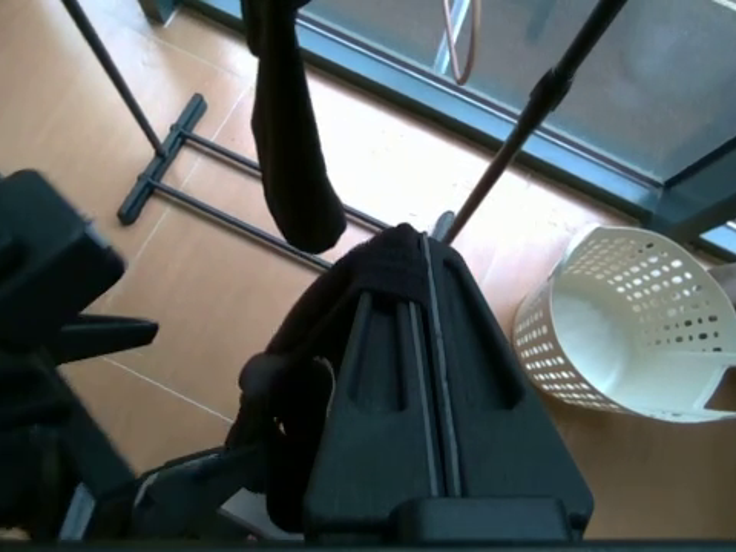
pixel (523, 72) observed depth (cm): 125
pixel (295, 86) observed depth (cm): 42
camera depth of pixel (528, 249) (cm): 138
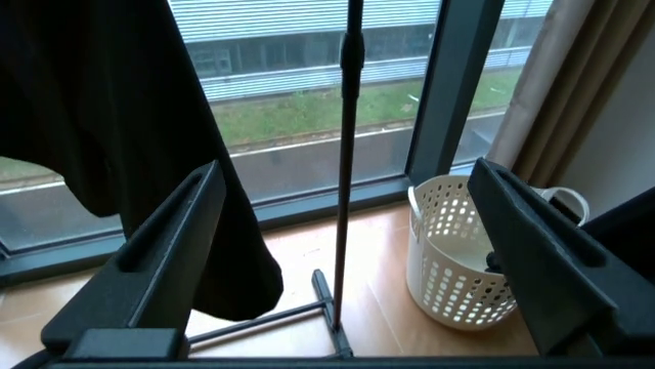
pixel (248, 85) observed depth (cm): 102
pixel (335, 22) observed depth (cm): 98
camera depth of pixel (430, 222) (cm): 115
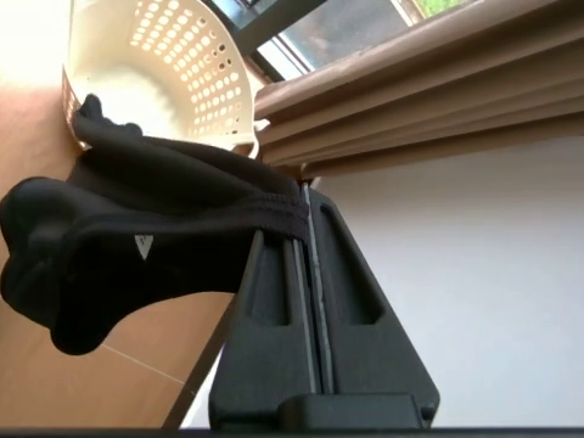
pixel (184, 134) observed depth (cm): 109
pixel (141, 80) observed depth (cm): 104
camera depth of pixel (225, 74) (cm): 98
